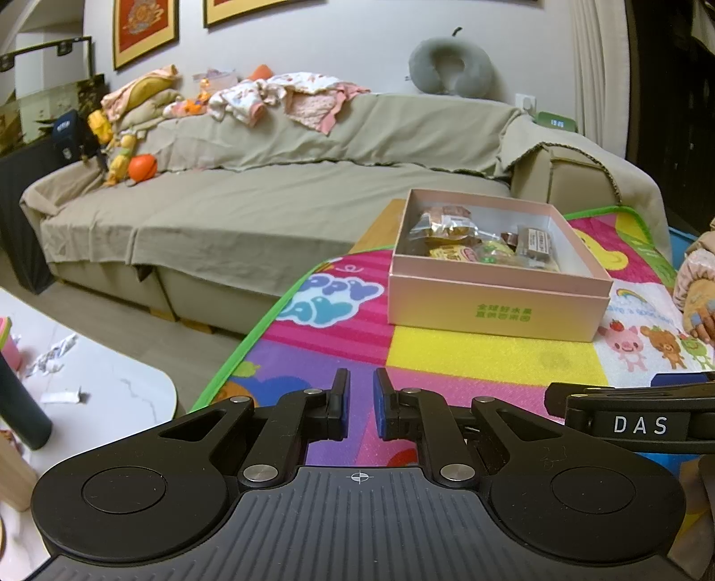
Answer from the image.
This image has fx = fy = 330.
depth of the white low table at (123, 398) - 36.0 cm
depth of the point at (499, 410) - 8.5 cm
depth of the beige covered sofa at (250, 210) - 81.6 cm
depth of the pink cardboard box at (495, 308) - 26.3 cm
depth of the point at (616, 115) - 63.6 cm
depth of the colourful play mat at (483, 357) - 25.7 cm
